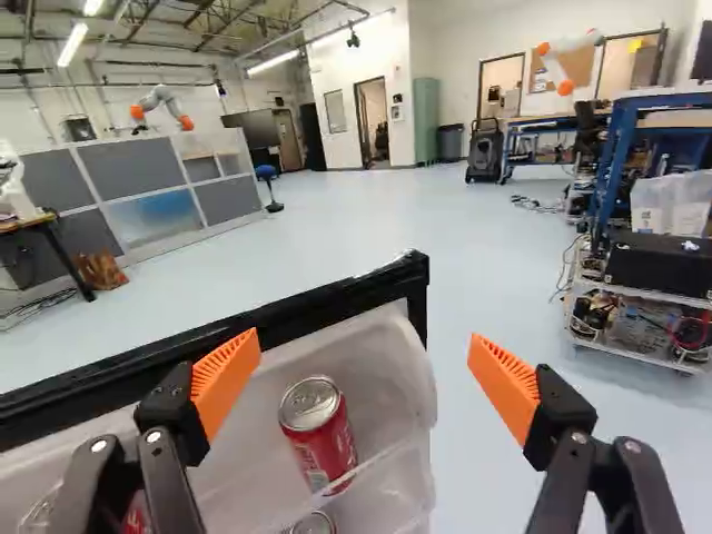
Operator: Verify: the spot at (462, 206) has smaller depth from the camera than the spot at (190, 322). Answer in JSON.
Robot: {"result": false}
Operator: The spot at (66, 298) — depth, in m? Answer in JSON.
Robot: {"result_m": 2.36}
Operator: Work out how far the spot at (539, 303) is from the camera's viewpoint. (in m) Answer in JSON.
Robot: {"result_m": 1.50}
